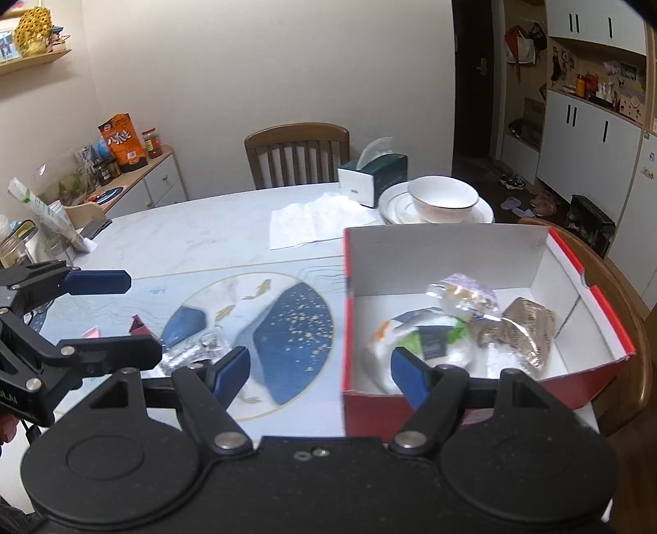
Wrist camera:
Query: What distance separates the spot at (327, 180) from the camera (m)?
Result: It's about 1.289m away.
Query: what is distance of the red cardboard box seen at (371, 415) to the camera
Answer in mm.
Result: Estimated at 209mm.
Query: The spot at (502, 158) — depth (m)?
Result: It's about 2.526m away.
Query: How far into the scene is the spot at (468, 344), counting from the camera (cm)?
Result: The spot at (468, 344) sits about 29.3cm away.
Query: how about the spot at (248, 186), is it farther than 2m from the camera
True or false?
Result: False
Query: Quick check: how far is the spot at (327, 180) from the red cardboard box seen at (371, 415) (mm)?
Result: I'd say 1205mm.
